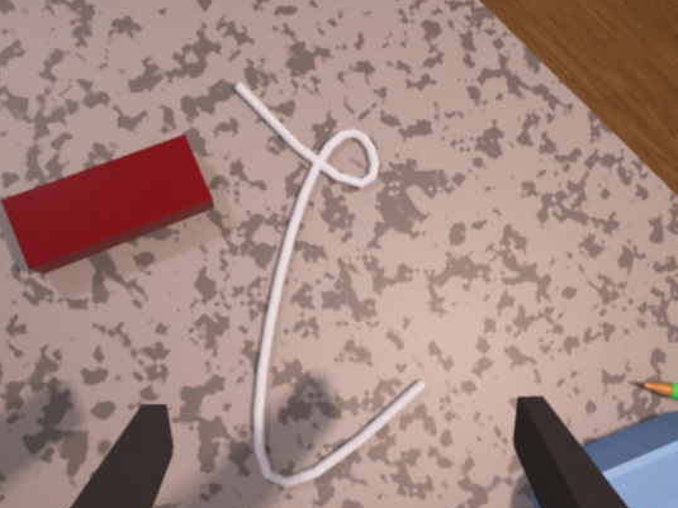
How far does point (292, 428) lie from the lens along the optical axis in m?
0.235

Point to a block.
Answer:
(108,204)

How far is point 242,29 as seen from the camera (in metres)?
0.259

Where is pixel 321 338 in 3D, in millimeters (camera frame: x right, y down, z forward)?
(-8, 37, 243)

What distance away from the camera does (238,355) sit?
23.6 centimetres

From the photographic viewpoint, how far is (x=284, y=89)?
0.258 m

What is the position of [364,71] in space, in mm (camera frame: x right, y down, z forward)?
(12, -86, 266)

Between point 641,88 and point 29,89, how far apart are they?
145.2 centimetres

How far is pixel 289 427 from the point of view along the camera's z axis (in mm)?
235

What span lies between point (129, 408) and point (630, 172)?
258mm

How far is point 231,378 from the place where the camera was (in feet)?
0.768

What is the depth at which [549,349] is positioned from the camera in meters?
0.259

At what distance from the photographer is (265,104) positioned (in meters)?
0.255
